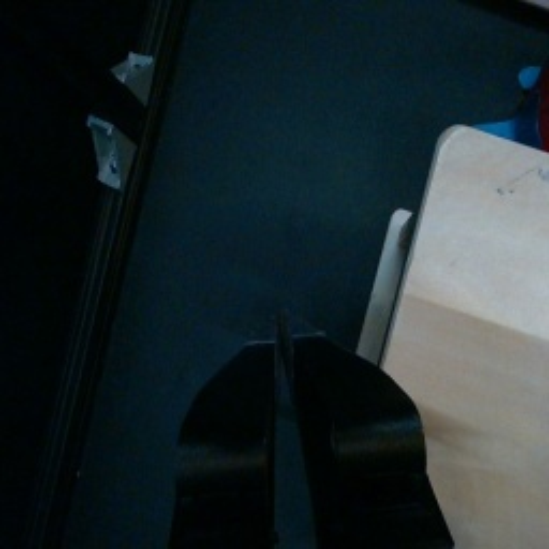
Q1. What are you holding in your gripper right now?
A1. Nothing

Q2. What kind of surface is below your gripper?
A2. A dark, flat surface

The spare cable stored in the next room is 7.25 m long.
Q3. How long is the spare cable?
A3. The spare cable is 7.25 m long.

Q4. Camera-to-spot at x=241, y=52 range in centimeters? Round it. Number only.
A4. 22

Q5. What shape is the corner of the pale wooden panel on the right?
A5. The corner of the pale wooden panel is rounded.

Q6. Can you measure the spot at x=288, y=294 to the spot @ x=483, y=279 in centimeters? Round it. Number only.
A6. 12

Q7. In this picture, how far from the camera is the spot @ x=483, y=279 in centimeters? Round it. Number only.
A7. 11

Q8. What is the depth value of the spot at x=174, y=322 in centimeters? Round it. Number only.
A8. 22

